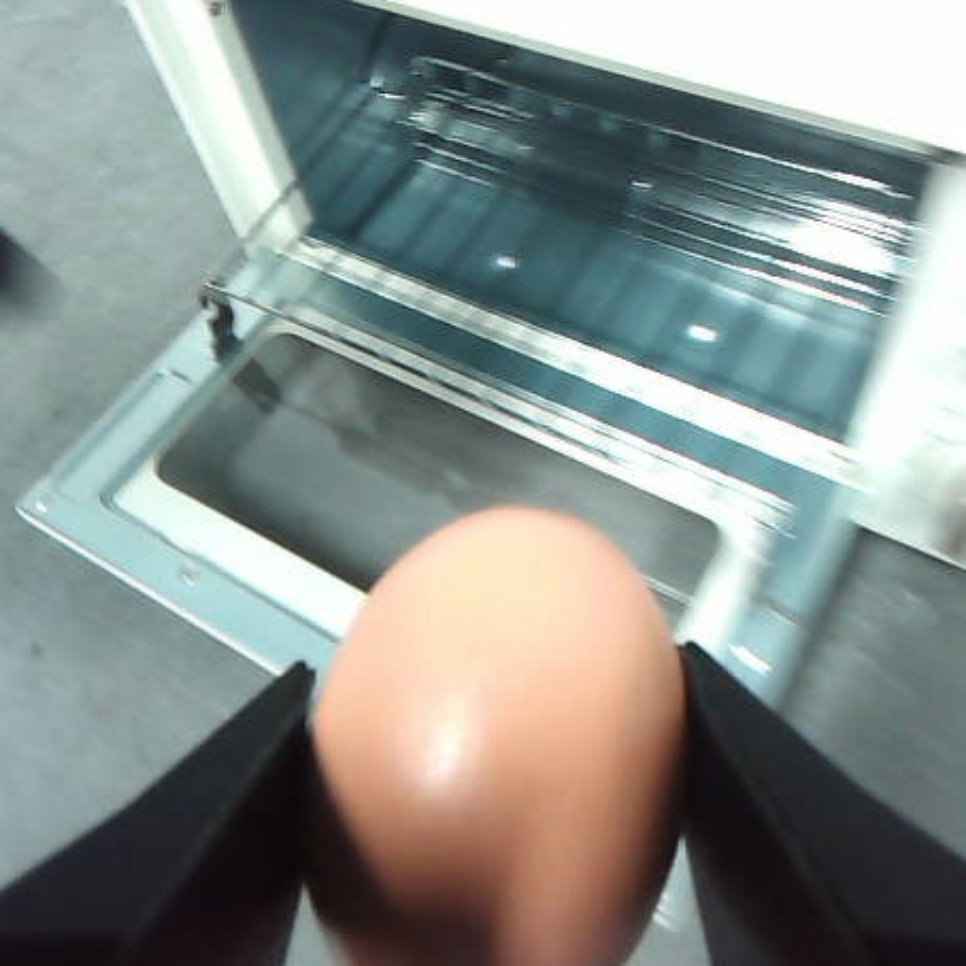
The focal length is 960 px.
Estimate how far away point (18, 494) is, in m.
0.439
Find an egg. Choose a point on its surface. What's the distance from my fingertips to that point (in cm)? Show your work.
Where the fingertips would meet: pixel (497, 682), depth ≈ 12.3 cm
Egg: pixel (498, 722), depth ≈ 9.0 cm
Ahead = object depth - fingertip depth = 9.0 - 12.3 = -3.3 cm
Right of the fingertips ≈ 0.0 cm
Down from the fingertips ≈ -0.4 cm
Distance = √(ahead² + right² + down²) = √((-3.3)² + 0.0² + (-0.4)²) = 3.3 cm
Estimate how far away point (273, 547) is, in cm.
40.2
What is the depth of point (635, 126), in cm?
44.1
